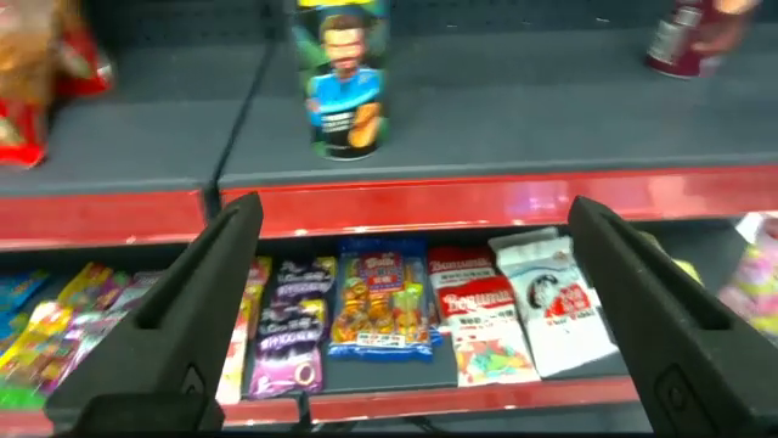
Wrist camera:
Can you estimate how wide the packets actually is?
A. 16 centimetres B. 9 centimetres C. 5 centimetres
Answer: A
